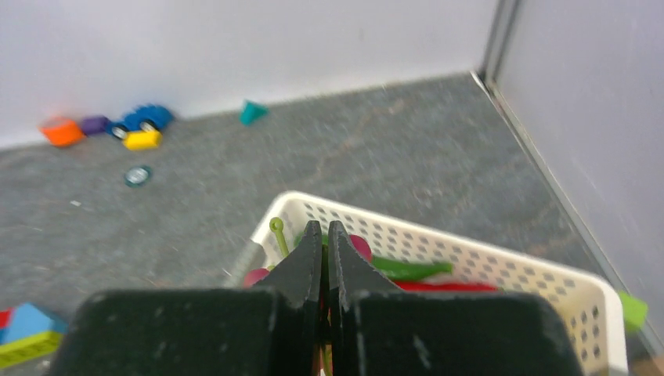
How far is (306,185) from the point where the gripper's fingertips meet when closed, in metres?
0.31

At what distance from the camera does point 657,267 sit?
1.089ft

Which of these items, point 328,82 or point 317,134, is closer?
point 317,134

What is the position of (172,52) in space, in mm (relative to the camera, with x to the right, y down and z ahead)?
(-241, -208, 514)

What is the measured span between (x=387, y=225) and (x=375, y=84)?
0.33 meters

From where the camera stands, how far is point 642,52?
0.31m

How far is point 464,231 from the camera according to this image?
0.39 meters

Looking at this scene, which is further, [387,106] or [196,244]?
[387,106]

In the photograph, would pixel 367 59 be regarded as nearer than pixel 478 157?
No

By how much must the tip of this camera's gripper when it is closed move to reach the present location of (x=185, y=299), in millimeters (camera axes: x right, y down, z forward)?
(-13, -6, -116)

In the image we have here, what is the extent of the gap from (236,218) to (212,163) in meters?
0.12

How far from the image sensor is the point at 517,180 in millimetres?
421

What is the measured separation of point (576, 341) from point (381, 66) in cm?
45.5

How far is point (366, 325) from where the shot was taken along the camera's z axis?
0.106ft

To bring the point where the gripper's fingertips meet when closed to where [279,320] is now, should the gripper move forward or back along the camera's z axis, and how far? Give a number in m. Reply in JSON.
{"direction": "back", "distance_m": 0.112}

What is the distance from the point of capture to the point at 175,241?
42.9cm

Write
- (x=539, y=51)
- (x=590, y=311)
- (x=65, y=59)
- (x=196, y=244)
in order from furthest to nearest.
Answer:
(x=65, y=59) > (x=539, y=51) > (x=196, y=244) > (x=590, y=311)

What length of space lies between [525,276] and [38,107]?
2.447 ft

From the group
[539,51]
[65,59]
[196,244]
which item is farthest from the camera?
[65,59]

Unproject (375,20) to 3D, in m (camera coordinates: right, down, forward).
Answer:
(0.067, -0.252, 0.504)

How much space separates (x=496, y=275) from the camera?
30.0cm

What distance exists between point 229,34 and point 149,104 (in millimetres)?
198

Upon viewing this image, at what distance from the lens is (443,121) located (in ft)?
1.64

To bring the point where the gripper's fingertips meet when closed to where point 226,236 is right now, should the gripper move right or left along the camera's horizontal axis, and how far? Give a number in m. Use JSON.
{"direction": "left", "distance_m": 0.128}

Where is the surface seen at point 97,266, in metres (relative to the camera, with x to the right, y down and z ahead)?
(-0.292, 0.097, 0.420)

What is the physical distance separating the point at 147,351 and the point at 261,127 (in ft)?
1.74

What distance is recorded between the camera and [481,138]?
1.542 feet
